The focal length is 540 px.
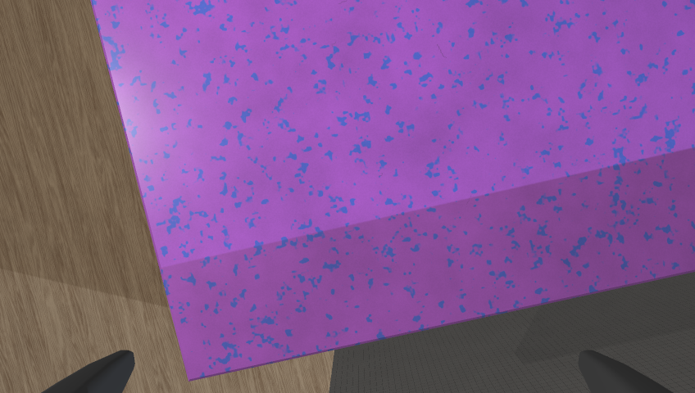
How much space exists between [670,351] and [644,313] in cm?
17.8

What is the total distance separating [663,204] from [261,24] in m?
0.268

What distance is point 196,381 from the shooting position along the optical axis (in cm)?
129.0

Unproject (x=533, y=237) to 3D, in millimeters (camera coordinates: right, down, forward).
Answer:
(115, 26, 335)

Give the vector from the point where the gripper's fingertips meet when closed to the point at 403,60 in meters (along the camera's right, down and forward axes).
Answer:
(0.032, -0.120, 0.202)

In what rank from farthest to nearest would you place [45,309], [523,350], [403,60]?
[45,309]
[523,350]
[403,60]

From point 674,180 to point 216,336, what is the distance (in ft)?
0.981

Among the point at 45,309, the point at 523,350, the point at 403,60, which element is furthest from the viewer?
the point at 45,309

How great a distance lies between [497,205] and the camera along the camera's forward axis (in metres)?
0.334

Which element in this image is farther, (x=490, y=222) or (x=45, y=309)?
(x=45, y=309)

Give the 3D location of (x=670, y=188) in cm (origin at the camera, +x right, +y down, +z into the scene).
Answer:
(19.7, -0.5, 33.1)

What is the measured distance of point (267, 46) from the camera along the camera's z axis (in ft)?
1.082

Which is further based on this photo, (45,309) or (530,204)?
(45,309)

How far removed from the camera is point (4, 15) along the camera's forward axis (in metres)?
1.235

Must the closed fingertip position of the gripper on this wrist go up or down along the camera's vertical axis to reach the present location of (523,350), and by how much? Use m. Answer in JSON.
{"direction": "down", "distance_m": 0.239}

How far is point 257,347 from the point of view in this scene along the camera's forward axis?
344 millimetres

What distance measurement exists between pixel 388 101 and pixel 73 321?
1221 mm

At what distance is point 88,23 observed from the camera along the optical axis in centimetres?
123.2

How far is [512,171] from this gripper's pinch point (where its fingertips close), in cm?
23.5

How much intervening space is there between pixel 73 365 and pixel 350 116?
124.8 cm

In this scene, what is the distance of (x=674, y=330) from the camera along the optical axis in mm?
915

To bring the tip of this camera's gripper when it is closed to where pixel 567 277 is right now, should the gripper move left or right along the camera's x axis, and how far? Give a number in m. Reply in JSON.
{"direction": "right", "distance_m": 0.135}

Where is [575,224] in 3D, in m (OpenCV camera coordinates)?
(0.140, 0.017, 0.334)

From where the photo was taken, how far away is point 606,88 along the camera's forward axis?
0.327m

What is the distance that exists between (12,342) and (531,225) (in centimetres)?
136.2

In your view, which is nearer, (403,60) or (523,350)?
(403,60)

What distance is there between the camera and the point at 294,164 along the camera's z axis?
1.099 feet
